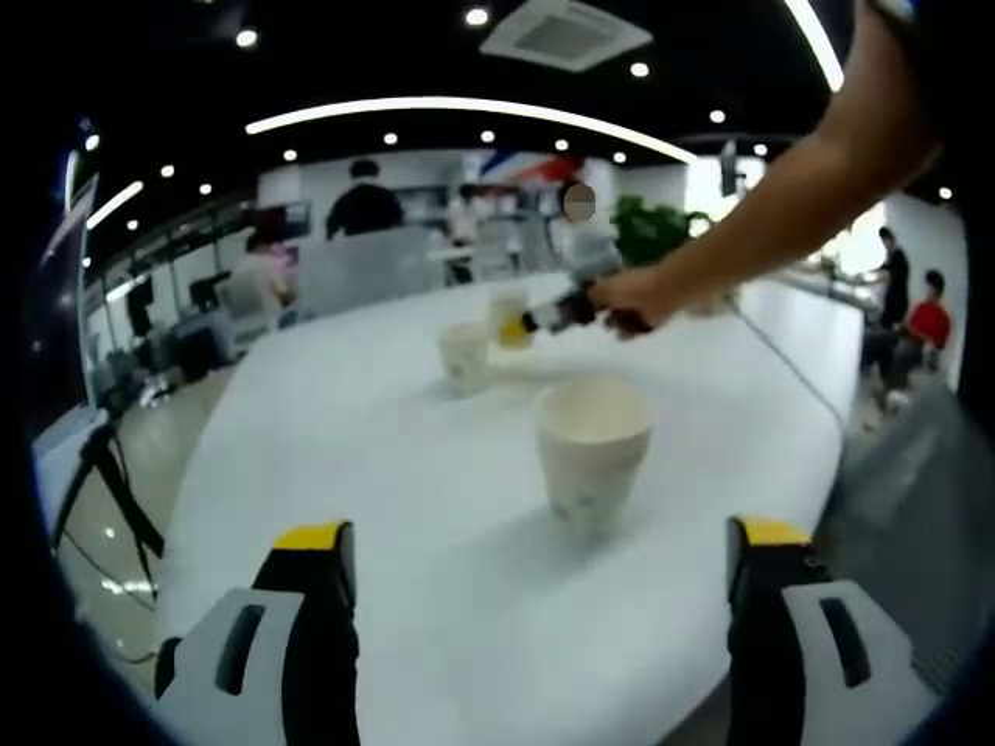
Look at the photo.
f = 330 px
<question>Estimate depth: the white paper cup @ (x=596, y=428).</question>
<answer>around 7 in</answer>
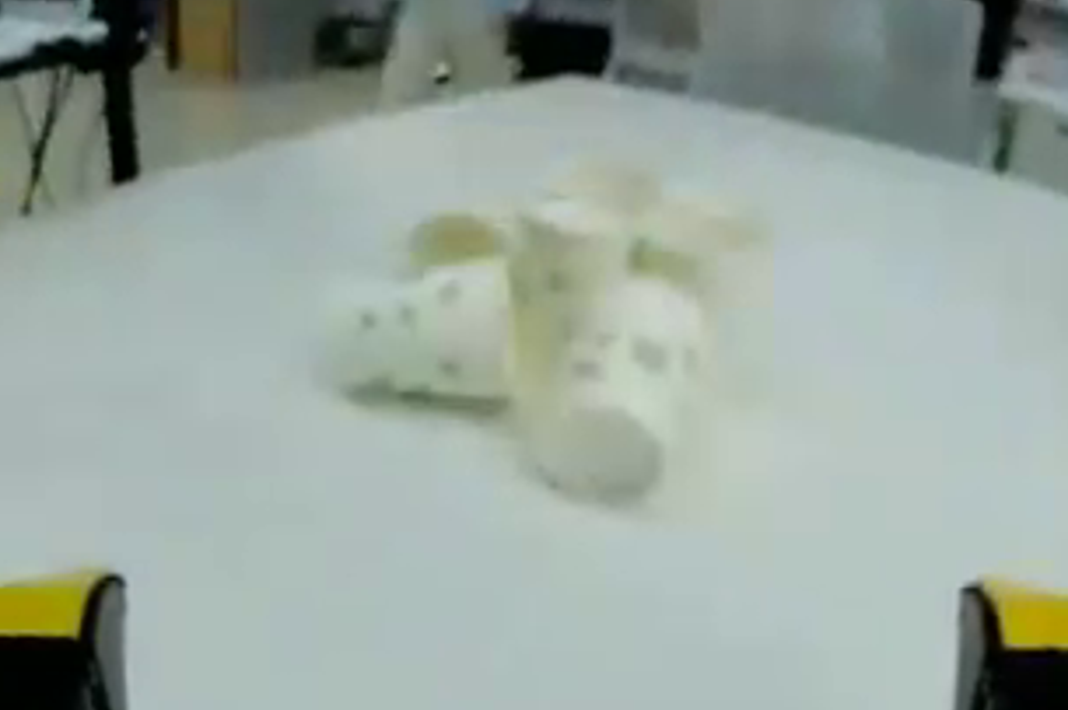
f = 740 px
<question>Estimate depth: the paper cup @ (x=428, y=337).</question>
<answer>around 13 in</answer>
